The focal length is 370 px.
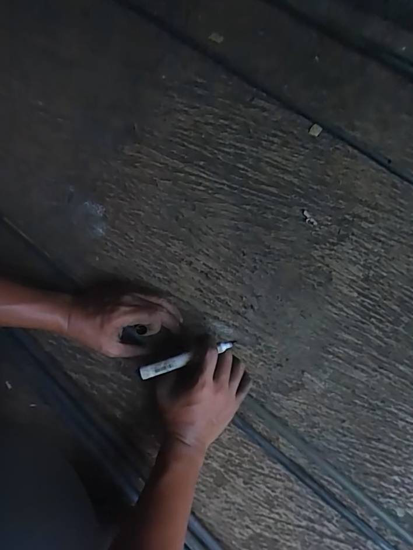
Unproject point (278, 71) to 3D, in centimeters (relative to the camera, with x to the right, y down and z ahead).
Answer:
(11.4, -32.2, 57.9)

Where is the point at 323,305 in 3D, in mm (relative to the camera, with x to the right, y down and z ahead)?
(162, 42, 510)

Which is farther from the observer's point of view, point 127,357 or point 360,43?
point 360,43

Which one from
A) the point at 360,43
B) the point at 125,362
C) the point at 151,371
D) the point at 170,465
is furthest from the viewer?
the point at 360,43

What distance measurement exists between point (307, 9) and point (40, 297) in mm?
725

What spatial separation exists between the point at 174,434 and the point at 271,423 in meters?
0.131

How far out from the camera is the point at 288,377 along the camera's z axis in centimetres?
48.9

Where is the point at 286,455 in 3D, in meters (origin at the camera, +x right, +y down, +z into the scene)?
(0.101, 0.229, 0.464)

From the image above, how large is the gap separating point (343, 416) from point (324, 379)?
0.051 meters

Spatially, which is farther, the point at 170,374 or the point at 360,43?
the point at 360,43

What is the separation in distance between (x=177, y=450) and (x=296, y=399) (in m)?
0.169

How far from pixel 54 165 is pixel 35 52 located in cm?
34.6

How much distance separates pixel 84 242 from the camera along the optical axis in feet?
1.801

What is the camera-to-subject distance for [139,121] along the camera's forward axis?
0.582 m

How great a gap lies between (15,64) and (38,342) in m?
0.653

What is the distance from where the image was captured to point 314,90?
0.579m

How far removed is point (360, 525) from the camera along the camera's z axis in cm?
44.3

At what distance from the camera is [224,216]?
1.793 ft

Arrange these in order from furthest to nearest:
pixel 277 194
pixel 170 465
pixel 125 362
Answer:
pixel 277 194 → pixel 125 362 → pixel 170 465

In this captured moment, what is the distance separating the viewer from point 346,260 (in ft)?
1.725

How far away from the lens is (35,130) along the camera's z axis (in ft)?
2.059

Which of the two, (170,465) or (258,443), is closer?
(170,465)

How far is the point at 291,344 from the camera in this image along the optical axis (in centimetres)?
49.9
